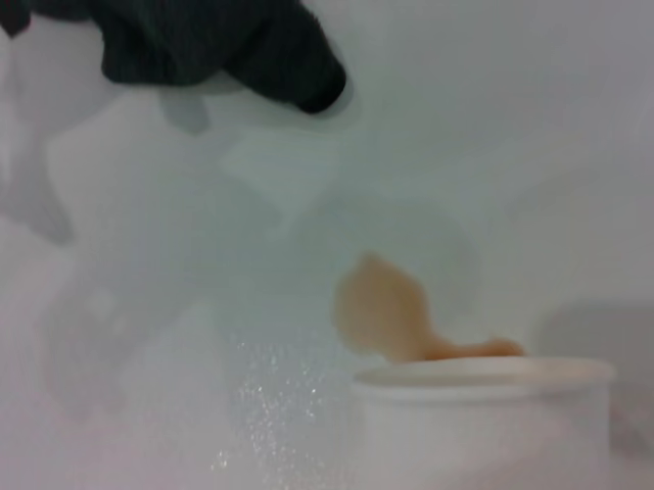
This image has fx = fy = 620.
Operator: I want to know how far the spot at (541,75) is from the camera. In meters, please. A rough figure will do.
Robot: 0.25 meters
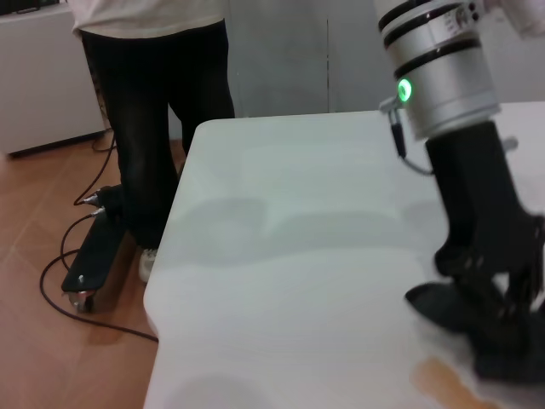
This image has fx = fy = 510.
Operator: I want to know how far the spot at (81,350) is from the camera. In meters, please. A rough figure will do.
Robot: 1.33 meters
